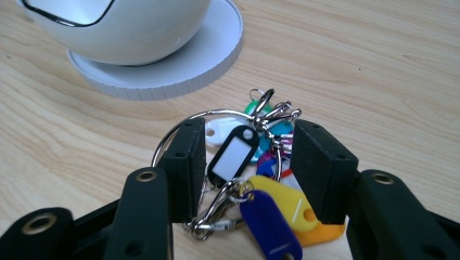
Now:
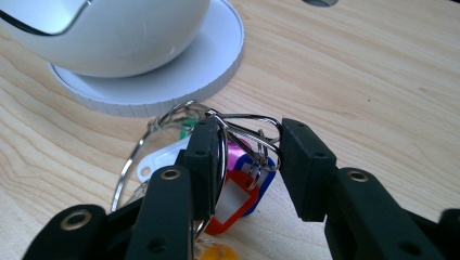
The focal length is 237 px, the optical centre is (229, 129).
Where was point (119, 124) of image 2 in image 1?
[141, 107]
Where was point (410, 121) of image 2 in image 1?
[397, 83]
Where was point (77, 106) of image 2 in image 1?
[100, 96]
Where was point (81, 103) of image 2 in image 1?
[104, 92]
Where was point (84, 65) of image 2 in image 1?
[111, 52]
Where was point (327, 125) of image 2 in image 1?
[324, 92]
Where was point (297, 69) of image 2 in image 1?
[293, 49]
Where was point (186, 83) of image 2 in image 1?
[196, 66]
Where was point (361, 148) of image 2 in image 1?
[357, 109]
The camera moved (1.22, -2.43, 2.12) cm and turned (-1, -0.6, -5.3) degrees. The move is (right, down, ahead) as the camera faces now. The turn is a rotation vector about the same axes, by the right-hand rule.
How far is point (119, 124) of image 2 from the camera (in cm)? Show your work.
Match in image 1: (141, 107)
Lens distortion: small
With the camera's turn undone = (141, 107) rotated by (1, 0.6, 5.3) degrees = (146, 95)
Disparity in y = 95 - 124 = -29 px
Pixels from centre = 95 - 129 = -34 px
Depth = (focal length * move down - pixels from centre * move ahead) / disparity = (237 * (-2.43) - (-34) * 2.12) / (-29) = (-575.91 - (-72.08)) / (-29) = -503.83 / (-29) = 17.4 cm
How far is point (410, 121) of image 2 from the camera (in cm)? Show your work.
Match in image 1: (397, 83)
Lens distortion: small
With the camera's turn undone = (397, 83) rotated by (1, 0.6, 5.3) degrees = (405, 94)
Disparity in y = 94 - 121 = -27 px
Pixels from centre = 94 - 129 = -35 px
Depth = (focal length * move down - pixels from centre * move ahead) / disparity = (237 * (-2.43) - (-35) * 2.12) / (-27) = (-575.91 - (-74.2)) / (-27) = -501.71 / (-27) = 18.6 cm
